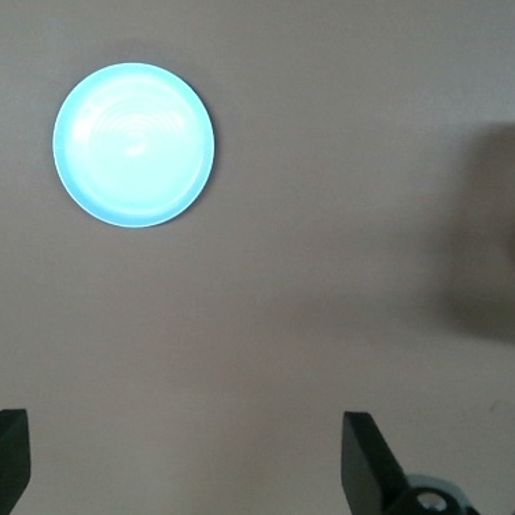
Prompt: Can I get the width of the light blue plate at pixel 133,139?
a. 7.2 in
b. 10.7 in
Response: a.

